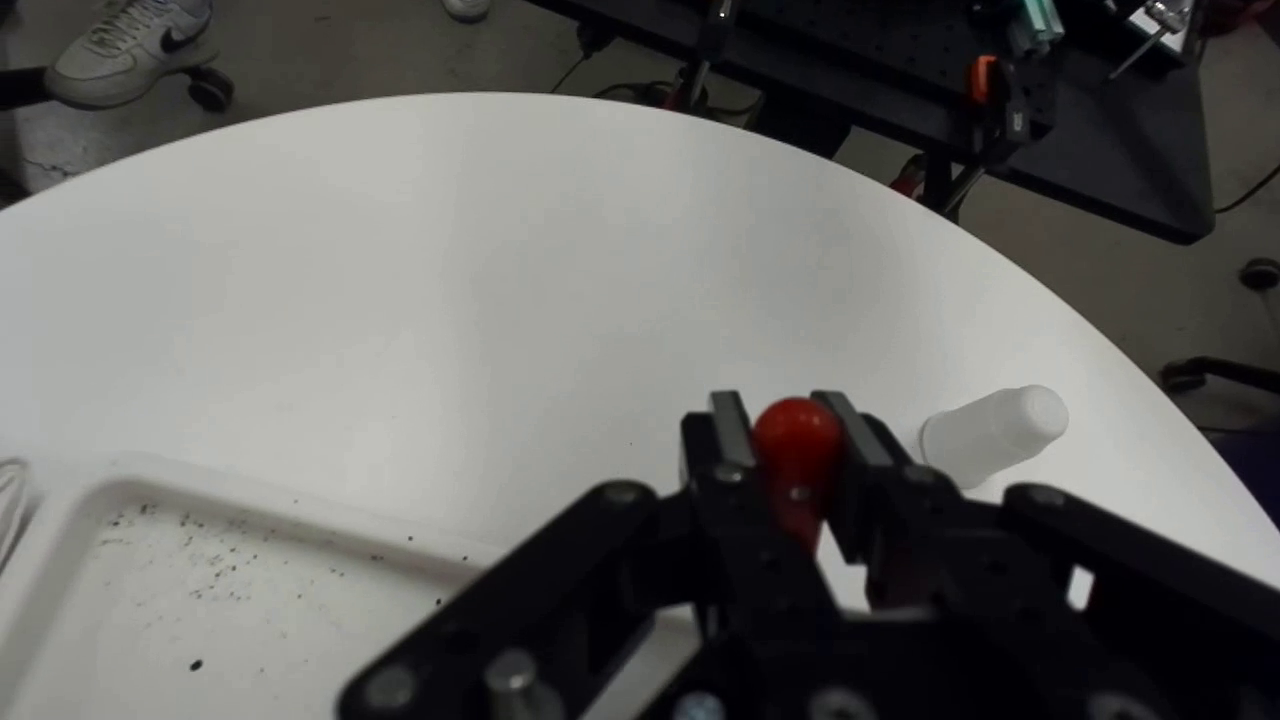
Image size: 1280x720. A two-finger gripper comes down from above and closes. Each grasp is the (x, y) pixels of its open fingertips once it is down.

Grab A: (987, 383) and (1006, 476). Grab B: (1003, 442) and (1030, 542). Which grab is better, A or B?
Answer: A

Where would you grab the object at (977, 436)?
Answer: [[968, 383], [1031, 481]]

